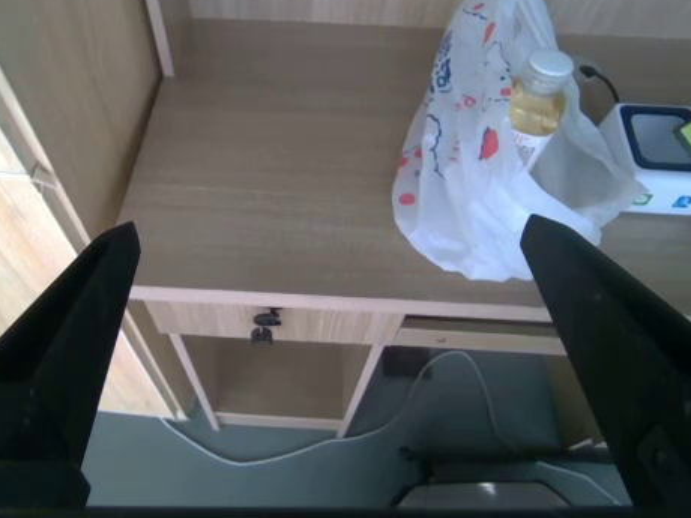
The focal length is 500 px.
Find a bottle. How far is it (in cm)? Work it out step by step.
Position in the image: (538, 102)
Edge pixels: (512, 103), (562, 114)
Size in pixels = √((562 − 512)² + (114 − 103)²) = 51 px
Real size ≈ 4.2 cm
Depth = focal length × real size / size in pixels = 500 × 4.2 / 51 = 41.2 cm
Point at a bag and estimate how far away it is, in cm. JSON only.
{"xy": [467, 192], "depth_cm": 44.1}
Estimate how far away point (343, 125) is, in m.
0.604
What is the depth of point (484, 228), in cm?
43.2
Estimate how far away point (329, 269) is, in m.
0.486
